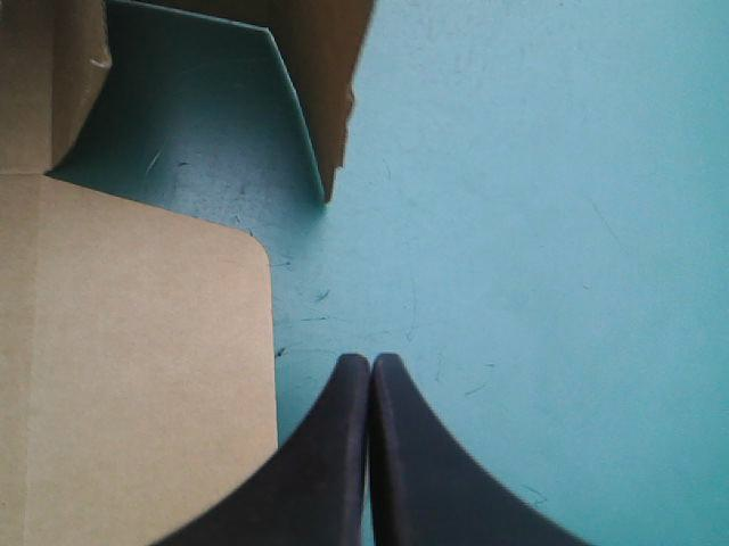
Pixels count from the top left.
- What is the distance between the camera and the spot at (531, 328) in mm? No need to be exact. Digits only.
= 284
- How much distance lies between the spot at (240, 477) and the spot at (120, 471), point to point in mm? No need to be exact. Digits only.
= 48
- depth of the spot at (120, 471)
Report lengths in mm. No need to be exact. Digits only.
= 232
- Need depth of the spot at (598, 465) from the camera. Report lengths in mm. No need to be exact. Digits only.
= 273
